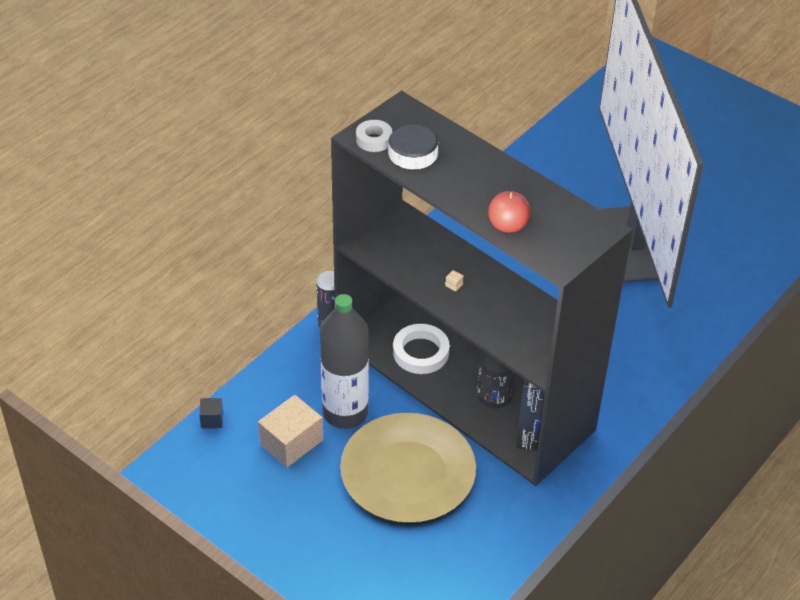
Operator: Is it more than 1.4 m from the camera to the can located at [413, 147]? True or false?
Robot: true
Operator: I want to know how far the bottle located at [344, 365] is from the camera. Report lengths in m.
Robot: 2.69
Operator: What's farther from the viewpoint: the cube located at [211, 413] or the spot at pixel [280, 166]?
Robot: spot at pixel [280, 166]
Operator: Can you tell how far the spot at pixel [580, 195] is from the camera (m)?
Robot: 3.28
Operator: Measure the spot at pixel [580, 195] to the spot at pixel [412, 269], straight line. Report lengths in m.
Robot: 0.68
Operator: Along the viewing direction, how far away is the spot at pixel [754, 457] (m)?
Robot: 3.41
